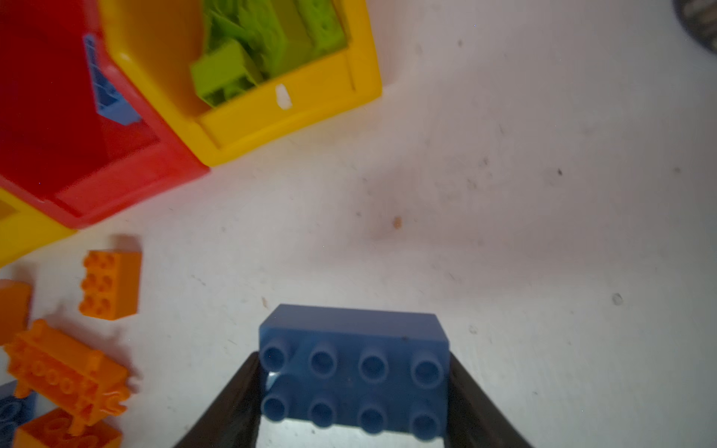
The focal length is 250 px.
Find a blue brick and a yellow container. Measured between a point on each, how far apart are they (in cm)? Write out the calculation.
Blue brick: pixel (354, 367), depth ≈ 7.9 cm
Yellow container: pixel (153, 30), depth ≈ 13.7 cm
Difference in the image plane ≈ 17.8 cm
Depth difference = 13.7 - 7.9 = 5.8 cm
Straight-line distance = √(difference in the image plane² + depth difference²) = √(17.8² + 5.8²) = 18.7 cm
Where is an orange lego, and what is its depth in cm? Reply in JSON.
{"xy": [110, 283], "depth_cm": 19.1}
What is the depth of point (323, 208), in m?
0.18
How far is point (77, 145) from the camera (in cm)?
19.6
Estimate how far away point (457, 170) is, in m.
0.16
